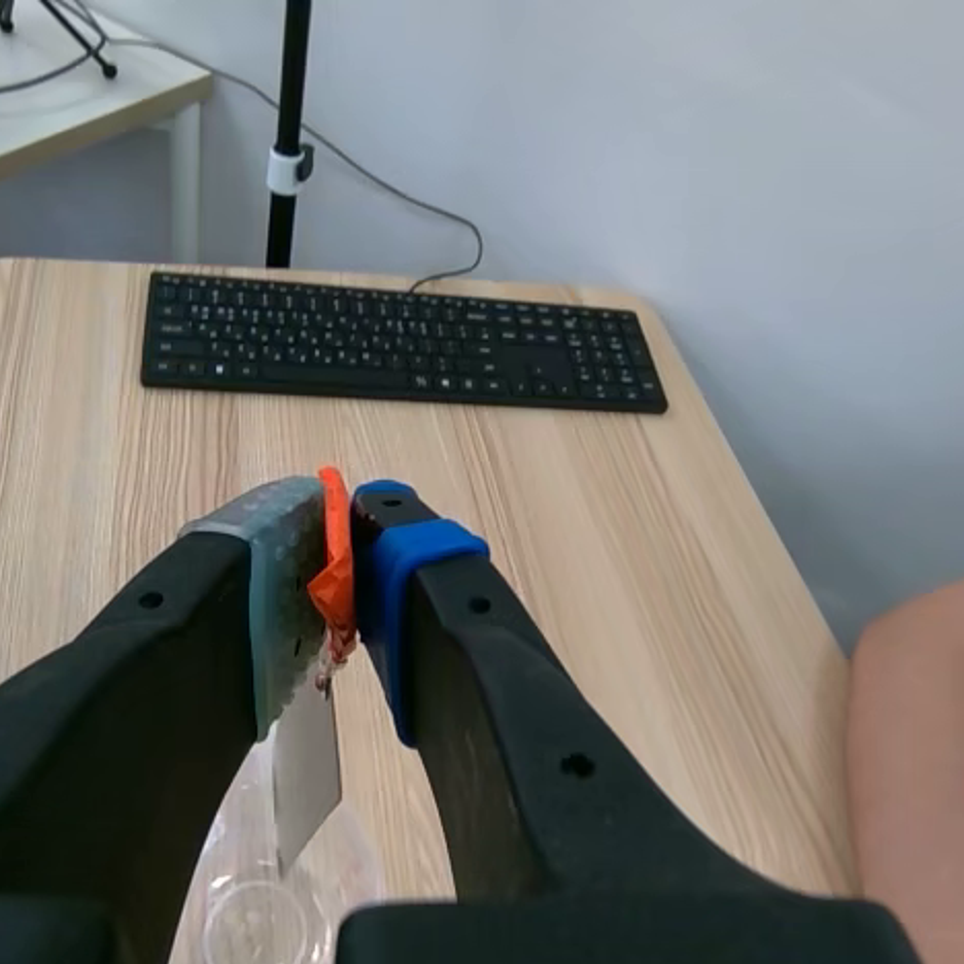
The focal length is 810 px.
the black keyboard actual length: 40.7 cm.
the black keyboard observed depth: 60.2 cm.
